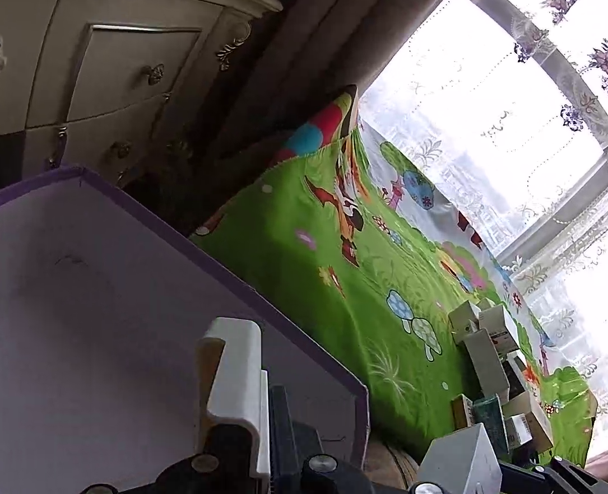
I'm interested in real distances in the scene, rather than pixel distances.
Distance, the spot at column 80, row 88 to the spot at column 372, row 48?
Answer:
roughly 436 mm
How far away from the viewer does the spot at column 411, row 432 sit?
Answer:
roughly 270 mm
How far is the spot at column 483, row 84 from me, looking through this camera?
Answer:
roughly 662 mm
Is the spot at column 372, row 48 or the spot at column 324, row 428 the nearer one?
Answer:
the spot at column 324, row 428
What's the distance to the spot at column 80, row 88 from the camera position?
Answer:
roughly 258 mm
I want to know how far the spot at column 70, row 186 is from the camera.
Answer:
roughly 231 mm
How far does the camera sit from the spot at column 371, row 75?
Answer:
roughly 534 mm
